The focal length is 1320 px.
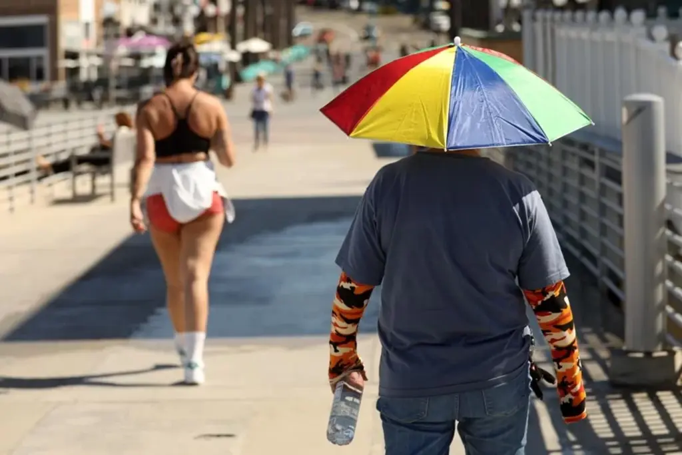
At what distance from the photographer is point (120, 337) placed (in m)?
8.47

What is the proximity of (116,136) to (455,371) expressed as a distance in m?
15.5

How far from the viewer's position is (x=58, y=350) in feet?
26.7

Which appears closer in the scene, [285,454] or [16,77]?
[285,454]

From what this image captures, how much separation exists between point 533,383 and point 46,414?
3540 mm

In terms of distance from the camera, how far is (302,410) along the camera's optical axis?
659cm

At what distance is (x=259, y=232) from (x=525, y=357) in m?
10.1

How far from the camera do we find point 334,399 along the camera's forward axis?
12.2ft

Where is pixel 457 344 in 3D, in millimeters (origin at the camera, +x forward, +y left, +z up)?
(3500, -311, -310)

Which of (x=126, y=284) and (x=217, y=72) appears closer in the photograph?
(x=126, y=284)

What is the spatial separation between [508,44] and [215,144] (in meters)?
11.9

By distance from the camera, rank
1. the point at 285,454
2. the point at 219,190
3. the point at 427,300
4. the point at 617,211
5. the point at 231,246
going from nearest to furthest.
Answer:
the point at 427,300, the point at 285,454, the point at 219,190, the point at 617,211, the point at 231,246

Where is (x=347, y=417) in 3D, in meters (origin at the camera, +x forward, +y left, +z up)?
(3.64, -0.02, -0.53)

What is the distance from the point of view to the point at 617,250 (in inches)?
324

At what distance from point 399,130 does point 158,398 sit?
377 centimetres

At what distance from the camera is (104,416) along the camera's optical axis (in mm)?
6543

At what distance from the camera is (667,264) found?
6.87 m

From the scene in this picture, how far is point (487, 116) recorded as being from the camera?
347cm

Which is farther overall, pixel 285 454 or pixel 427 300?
pixel 285 454

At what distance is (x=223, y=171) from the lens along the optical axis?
2136 centimetres

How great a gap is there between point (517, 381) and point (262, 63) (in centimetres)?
6876

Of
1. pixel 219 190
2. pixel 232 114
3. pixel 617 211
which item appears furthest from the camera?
pixel 232 114

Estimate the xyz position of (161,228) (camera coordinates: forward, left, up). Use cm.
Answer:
(702, 96, 0)
